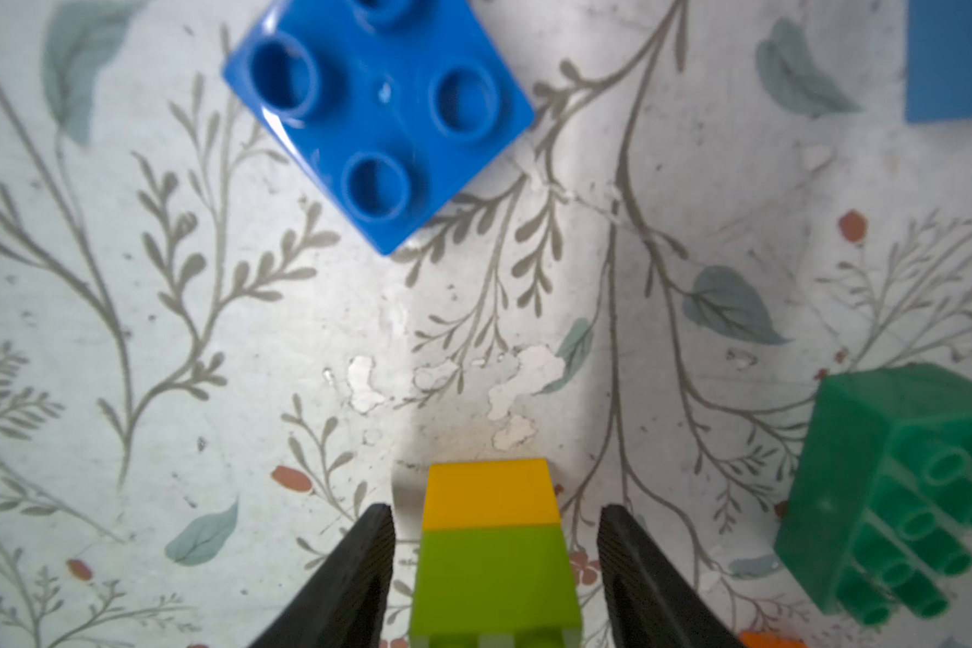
Before approaching the joined yellow brick near (x=491, y=491), how far must I move horizontally and vertically to be lined up?
=> 0.1 cm left and 1.2 cm up.
